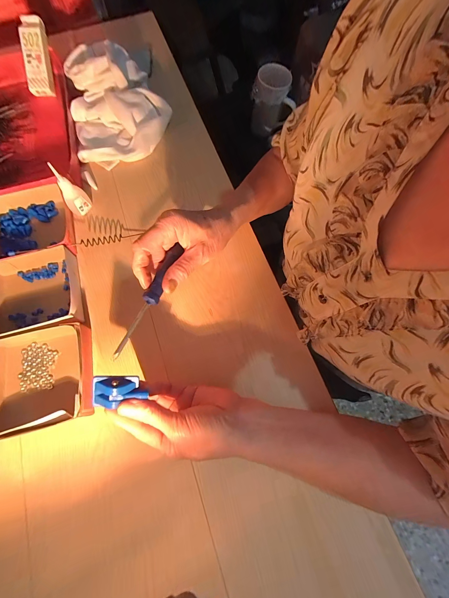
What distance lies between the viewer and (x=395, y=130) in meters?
0.20

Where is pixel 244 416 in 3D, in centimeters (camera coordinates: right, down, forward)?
(2.1, 12.2, 26.4)

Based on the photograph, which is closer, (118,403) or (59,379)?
(118,403)

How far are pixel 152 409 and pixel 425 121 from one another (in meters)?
0.33

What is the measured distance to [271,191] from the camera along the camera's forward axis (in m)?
0.37

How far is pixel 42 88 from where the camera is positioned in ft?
1.60

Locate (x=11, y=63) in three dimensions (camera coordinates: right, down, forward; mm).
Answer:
(-401, -445, 479)

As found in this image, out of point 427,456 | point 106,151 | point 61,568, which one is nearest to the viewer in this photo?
point 427,456

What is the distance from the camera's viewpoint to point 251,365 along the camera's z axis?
13.76 inches

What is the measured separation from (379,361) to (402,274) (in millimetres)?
90

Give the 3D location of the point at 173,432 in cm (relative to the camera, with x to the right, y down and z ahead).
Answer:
(-5.0, 13.2, 25.0)

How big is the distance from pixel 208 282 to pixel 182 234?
12.0cm

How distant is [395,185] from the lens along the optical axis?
0.625 ft

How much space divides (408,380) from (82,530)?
15.03 inches

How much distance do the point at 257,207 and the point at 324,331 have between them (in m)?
0.20

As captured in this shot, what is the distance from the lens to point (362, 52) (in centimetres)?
21.2

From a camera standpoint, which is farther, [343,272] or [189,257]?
[189,257]

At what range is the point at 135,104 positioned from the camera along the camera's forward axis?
45.4 centimetres

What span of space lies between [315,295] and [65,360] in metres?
0.34

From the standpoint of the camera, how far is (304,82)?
0.66 meters

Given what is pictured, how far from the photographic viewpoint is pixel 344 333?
0.859 ft

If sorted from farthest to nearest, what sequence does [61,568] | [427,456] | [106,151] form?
[106,151] → [61,568] → [427,456]

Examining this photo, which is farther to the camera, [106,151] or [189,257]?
[106,151]
